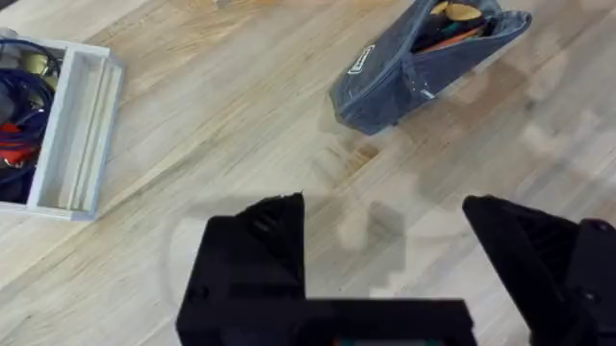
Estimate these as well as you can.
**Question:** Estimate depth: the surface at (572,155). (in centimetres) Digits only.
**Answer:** 44.0

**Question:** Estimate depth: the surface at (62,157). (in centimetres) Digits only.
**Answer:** 37.2

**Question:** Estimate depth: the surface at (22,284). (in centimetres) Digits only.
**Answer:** 37.0

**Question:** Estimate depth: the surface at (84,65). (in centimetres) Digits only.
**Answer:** 38.5

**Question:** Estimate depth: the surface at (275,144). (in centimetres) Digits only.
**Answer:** 41.3

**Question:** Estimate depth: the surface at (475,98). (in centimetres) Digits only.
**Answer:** 44.1

